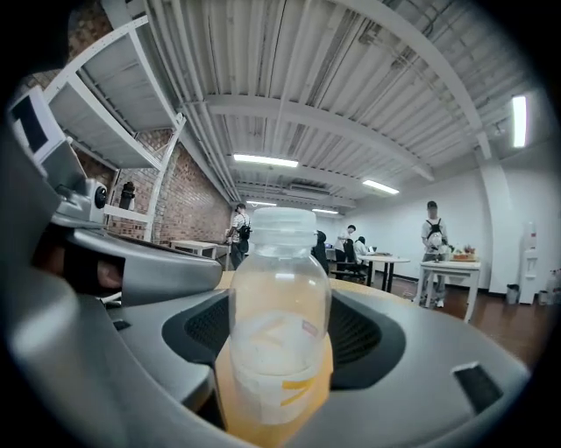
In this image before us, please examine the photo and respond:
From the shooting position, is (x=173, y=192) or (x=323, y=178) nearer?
(x=173, y=192)

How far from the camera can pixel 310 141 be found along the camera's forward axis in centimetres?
232.5

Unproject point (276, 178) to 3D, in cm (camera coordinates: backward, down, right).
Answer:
(-399.7, -143.6, -10.1)

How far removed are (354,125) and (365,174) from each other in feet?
6.431

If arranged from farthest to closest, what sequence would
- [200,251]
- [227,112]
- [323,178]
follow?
[323,178]
[200,251]
[227,112]

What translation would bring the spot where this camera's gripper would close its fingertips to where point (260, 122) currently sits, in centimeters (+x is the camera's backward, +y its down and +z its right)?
(-183.0, -181.5, -32.1)

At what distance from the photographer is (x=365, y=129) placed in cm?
168.1

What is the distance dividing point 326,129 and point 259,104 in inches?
39.96

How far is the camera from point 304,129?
2046mm

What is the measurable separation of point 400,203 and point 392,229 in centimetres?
83.1

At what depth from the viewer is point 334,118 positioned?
5.208ft

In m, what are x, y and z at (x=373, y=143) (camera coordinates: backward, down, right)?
(-1.713, -1.344, 1.559)

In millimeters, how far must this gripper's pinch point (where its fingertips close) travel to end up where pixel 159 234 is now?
2198

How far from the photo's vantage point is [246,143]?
249.4 cm

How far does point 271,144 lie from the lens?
2523 millimetres

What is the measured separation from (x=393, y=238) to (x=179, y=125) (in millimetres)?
5146

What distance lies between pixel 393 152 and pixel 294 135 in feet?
6.115

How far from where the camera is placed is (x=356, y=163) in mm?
2778

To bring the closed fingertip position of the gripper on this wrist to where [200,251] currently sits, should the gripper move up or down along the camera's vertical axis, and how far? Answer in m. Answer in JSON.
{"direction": "down", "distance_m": 0.396}

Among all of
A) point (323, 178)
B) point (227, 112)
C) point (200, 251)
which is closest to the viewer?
point (227, 112)

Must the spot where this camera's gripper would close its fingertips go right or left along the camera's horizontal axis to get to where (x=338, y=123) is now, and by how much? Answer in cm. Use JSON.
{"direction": "right", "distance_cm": 88.4}

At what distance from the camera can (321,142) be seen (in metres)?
2.303

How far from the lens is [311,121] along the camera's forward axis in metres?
1.561

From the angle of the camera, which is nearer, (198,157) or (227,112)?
(227,112)

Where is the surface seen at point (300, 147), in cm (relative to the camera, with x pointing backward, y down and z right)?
(-254.2, -161.7, 43.1)

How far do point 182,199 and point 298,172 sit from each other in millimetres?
2627

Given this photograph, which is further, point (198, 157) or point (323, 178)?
point (323, 178)
